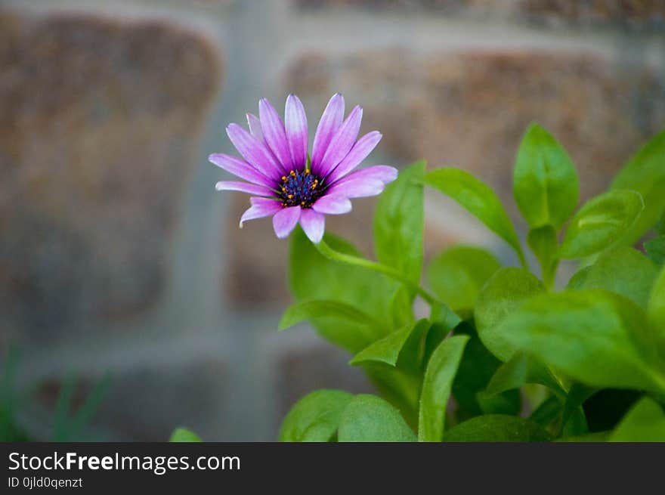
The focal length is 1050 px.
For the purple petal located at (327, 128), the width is 6 mm.
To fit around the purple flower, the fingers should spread 55 mm.
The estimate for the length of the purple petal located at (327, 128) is 25 mm.
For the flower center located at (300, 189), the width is 14 mm.
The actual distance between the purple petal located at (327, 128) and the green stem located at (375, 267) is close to 46 mm.
